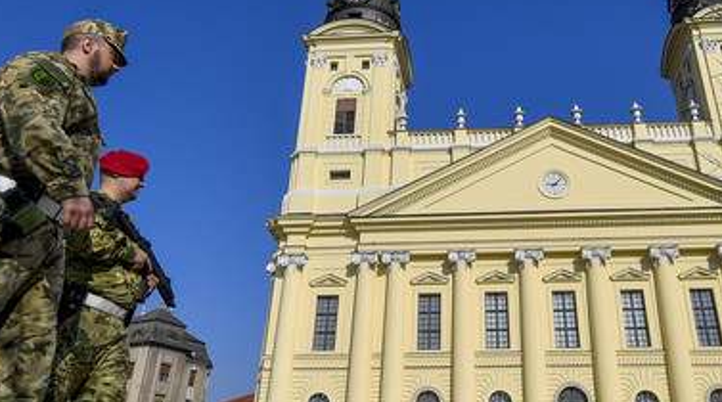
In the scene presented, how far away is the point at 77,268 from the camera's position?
3860 millimetres

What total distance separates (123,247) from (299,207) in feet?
71.8

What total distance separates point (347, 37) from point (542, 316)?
15.1 m

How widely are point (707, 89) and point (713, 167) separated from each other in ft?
12.9

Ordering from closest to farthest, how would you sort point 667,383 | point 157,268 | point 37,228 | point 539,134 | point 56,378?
point 37,228 → point 56,378 → point 157,268 → point 667,383 → point 539,134

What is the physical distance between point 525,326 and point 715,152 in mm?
10941

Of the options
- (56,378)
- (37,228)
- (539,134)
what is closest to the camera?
(37,228)

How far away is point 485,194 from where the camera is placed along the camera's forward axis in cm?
2451

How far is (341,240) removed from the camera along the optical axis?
24.9m

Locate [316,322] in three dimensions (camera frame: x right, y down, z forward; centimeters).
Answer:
(-158, 440, 2394)

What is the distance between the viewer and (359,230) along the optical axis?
24427 millimetres

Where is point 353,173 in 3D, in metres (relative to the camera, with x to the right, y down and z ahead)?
(-0.29, -1.20, 26.70)

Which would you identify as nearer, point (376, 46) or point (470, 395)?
point (470, 395)

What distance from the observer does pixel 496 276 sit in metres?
23.3

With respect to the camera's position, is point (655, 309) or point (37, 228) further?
point (655, 309)

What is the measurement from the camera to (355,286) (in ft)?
78.9

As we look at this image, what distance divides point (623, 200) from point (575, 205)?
177cm

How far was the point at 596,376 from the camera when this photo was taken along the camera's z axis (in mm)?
21286

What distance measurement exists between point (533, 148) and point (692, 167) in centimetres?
626

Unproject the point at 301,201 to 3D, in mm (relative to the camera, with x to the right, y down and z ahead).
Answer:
(-2354, -12, 25932)

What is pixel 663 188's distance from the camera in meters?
23.5

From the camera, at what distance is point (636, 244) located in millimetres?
22705

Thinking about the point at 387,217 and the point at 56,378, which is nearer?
the point at 56,378
